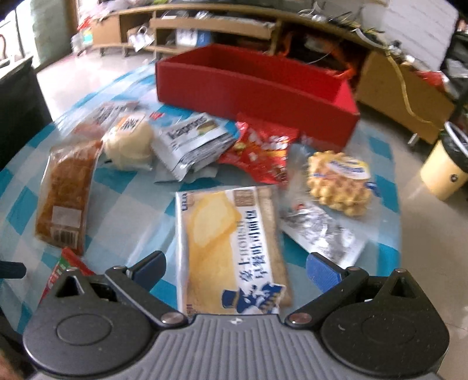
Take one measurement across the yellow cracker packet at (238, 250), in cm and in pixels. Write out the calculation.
Real size ≈ 8.3 cm
Opposite edges: (176, 253), (280, 249)
Size in pixels = √((280 - 176)² + (253 - 249)²) = 104 px
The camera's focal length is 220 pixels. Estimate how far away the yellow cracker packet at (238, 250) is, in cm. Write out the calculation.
Depth = focal length · real size / size in pixels = 220 · 8.3 / 104 = 17.6 cm
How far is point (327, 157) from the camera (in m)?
0.230
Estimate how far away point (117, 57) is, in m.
1.185
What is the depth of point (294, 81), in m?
0.365
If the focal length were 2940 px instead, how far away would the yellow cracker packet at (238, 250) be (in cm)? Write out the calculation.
Depth = focal length · real size / size in pixels = 2940 · 8.3 / 104 = 234.6 cm
